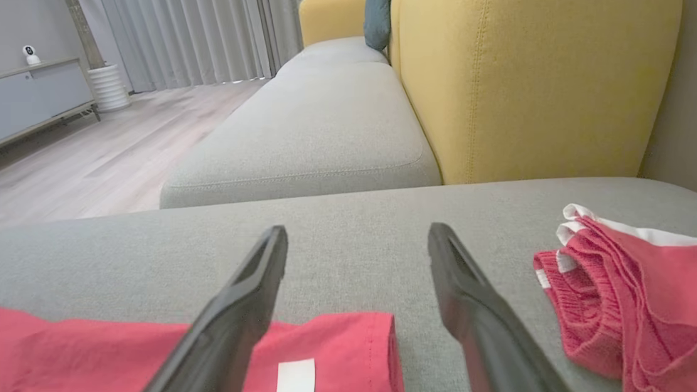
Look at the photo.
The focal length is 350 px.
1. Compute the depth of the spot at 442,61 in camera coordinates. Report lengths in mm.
628
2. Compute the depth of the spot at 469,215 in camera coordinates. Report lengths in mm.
389
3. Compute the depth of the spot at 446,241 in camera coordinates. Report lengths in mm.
98
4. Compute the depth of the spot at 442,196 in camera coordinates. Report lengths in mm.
447
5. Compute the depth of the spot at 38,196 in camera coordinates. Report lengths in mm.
1624
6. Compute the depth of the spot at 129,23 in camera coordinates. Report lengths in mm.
3536
